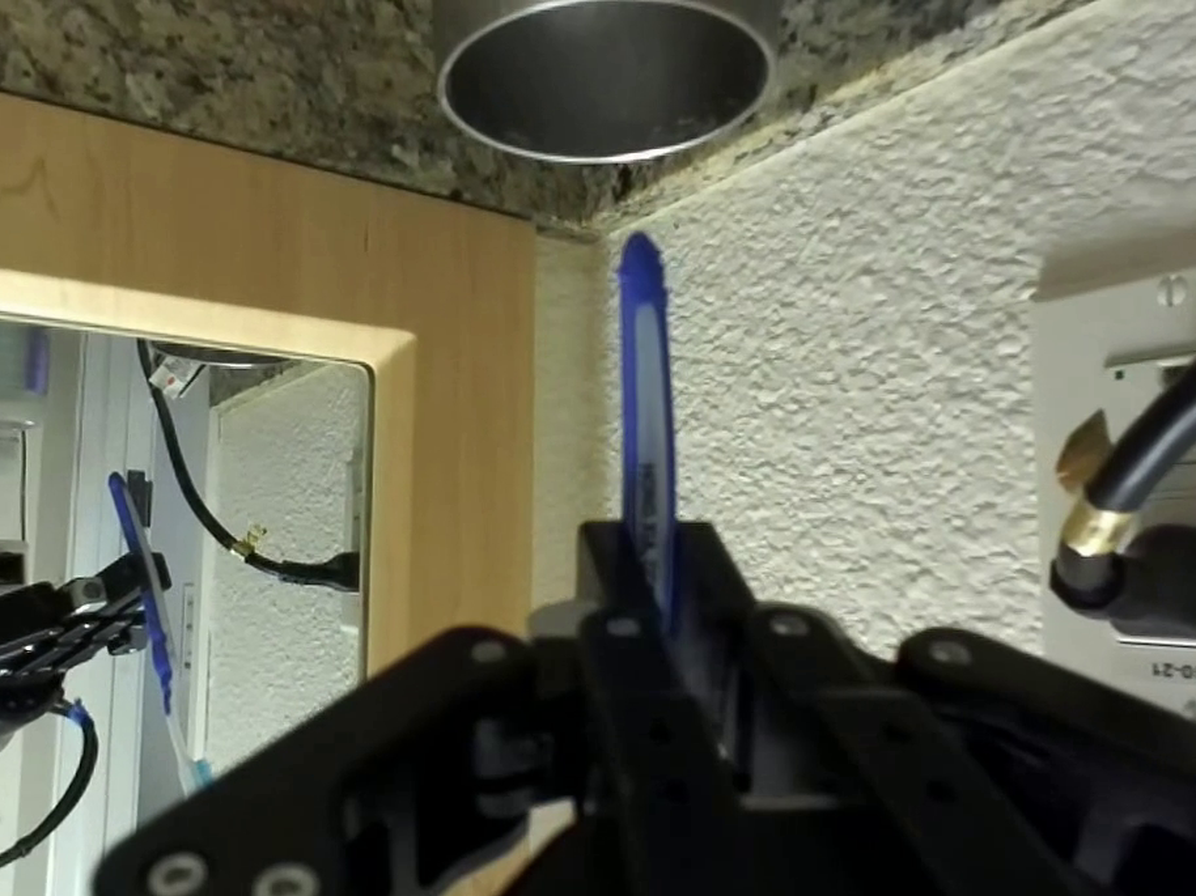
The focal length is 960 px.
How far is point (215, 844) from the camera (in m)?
0.09
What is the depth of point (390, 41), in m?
0.35
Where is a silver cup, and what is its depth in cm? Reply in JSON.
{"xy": [605, 77], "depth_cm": 27.1}
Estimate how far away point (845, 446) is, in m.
0.31
